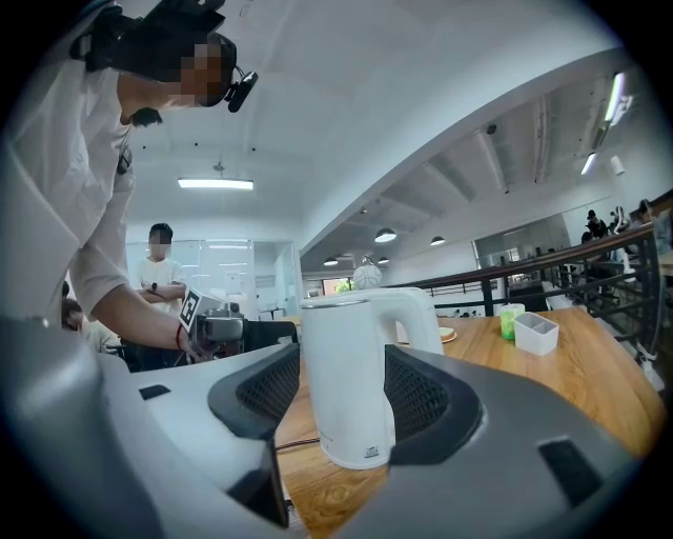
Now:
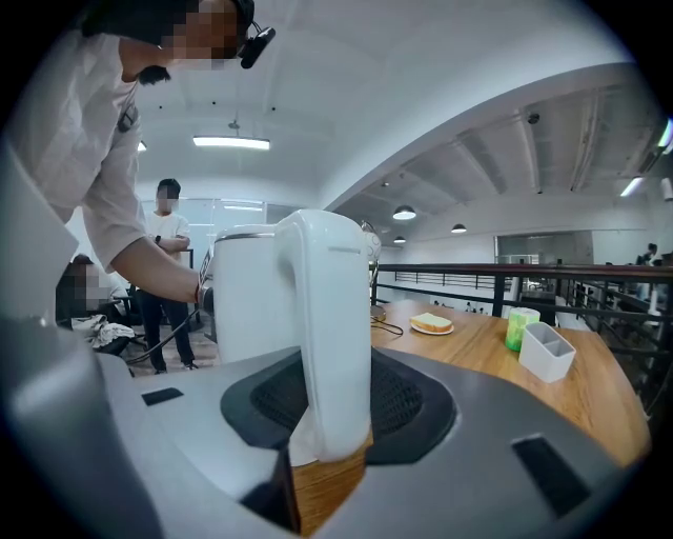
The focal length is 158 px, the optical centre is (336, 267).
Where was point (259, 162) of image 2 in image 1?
[243, 201]
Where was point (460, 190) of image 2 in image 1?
[432, 205]
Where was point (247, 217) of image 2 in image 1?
[234, 255]
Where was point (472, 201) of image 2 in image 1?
[445, 213]
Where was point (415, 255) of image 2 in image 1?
[401, 272]
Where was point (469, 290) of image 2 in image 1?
[459, 296]
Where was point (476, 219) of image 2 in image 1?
[452, 228]
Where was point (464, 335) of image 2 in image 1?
[466, 338]
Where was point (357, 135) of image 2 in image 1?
[334, 170]
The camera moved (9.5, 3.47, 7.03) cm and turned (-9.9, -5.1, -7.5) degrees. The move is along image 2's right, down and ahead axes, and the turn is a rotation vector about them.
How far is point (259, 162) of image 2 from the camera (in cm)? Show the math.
Same point in image 1: (243, 201)
Lens distortion: too large to triangulate
Depth by eye ≈ 299.2 cm
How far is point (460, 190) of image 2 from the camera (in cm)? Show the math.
Same point in image 1: (432, 205)
Lens distortion: too large to triangulate
Depth by eye ≈ 409.0 cm
